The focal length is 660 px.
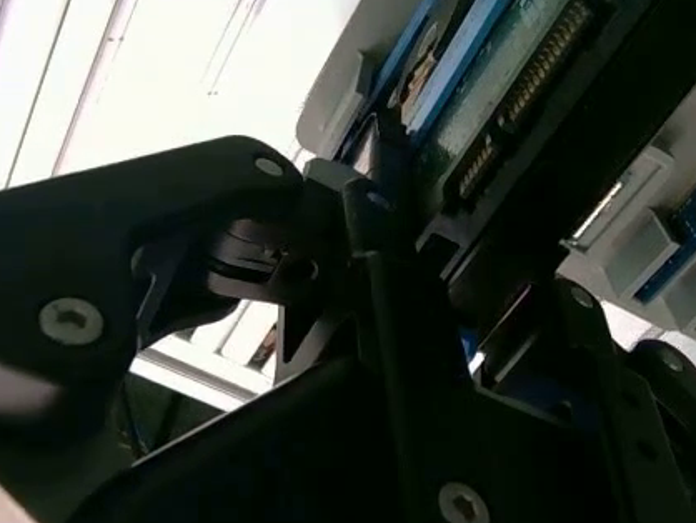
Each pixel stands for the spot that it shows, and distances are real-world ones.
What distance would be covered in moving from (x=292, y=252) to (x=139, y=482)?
0.053 m

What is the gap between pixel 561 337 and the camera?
0.355 feet

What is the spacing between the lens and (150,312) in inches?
3.80

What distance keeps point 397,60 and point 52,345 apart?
0.169 meters

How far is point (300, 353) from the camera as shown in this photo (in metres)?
0.105

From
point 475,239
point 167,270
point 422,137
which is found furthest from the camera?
point 422,137

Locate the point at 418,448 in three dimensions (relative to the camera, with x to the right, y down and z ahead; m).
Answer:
(0.007, 0.019, 0.070)

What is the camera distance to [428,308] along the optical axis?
0.298ft

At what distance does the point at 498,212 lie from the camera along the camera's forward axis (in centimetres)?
11.3

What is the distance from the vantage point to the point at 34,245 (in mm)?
76

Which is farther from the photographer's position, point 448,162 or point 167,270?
point 448,162

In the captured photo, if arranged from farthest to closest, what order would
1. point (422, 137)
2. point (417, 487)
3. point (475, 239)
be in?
point (422, 137)
point (475, 239)
point (417, 487)

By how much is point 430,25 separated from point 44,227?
0.478ft

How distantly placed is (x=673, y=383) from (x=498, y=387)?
30 millimetres

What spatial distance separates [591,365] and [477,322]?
0.031m

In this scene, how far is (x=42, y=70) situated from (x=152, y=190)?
0.697ft

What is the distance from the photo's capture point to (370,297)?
0.290ft

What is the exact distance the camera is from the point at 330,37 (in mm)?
251

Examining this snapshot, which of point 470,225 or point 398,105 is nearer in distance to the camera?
point 470,225

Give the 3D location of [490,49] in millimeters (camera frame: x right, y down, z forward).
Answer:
(30, -45, 135)

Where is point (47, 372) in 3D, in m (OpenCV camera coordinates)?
(-0.028, 0.010, 0.064)

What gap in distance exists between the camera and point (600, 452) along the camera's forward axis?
0.084m

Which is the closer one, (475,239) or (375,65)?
(475,239)
